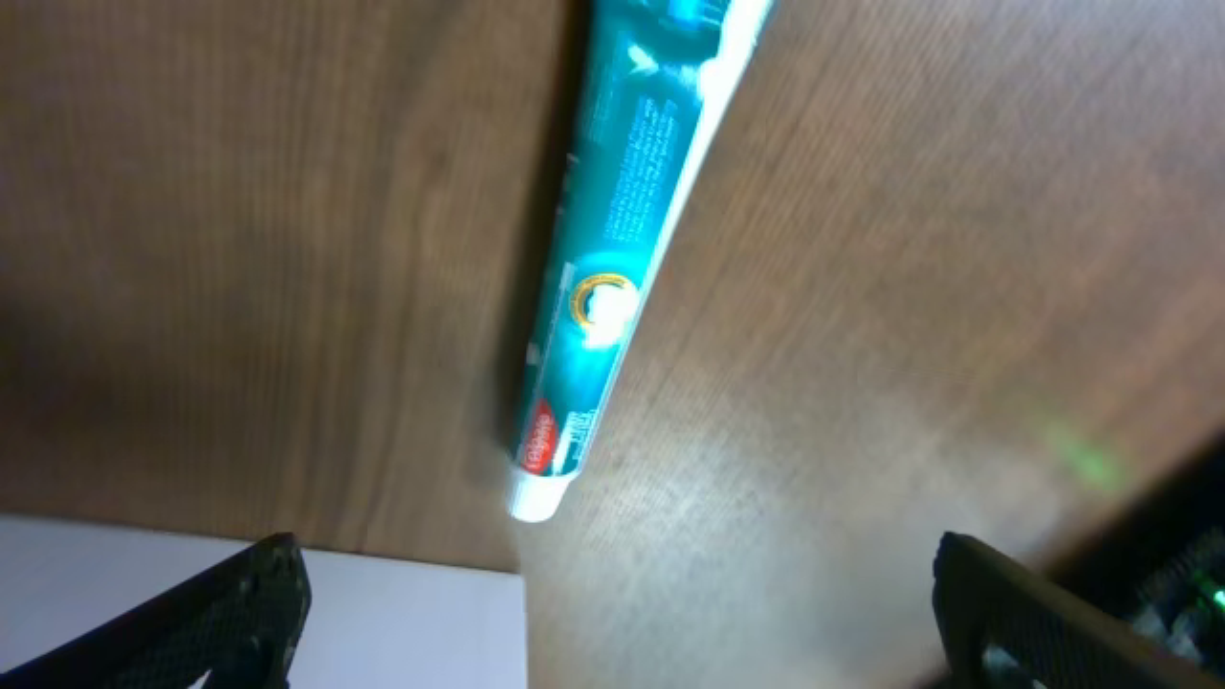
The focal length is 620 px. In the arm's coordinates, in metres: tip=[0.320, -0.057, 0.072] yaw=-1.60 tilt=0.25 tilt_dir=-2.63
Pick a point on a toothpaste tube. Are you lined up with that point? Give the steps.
Toothpaste tube: pixel (617, 268)
Where the gripper would land: (572, 330)
Error right in the image ≈ 0.011 m
Error up in the image ≈ 0.014 m
Image right, in the arm's axes = (cos(yaw), sin(yaw)) = (cos(-1.60), sin(-1.60)) = (-0.029, -1.000)
Image up, in the arm's axes = (-sin(yaw), cos(yaw)) = (1.000, -0.029)
Move = error right × image right + error up × image up = 0.011 × (-0.029, -1.000) + 0.014 × (1.000, -0.029) = (0.014, -0.011) m
Target = tip + move = (0.320, -0.057) + (0.014, -0.011) = (0.334, -0.068) m
Distance to move = √(0.014² + (-0.011)²) = 0.018 m
Lined up (within 0.02 m)? 0.018 < 0.02, so yes
